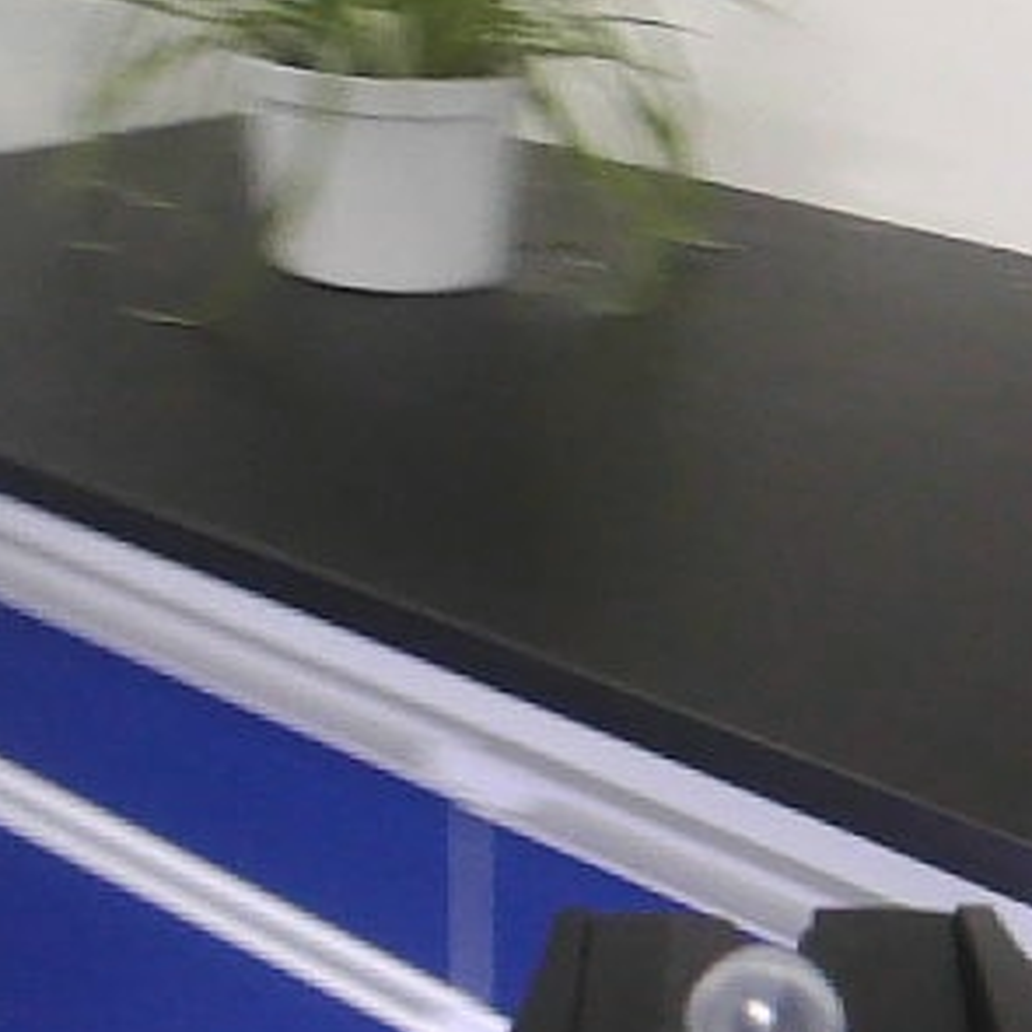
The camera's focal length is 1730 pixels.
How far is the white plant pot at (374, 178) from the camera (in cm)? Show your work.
True size: about 11.9 cm
Edges: (367, 287), (381, 81)
Apparent size = sqrt((381 - 367)^2 + (287 - 81)^2) = 206 px
Distance = focal length * true size / apparent size = 1730 * 11.9 / 206 = 99.9 cm
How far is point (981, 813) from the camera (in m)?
0.587
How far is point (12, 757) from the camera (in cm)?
90.2
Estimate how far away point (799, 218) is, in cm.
124.0
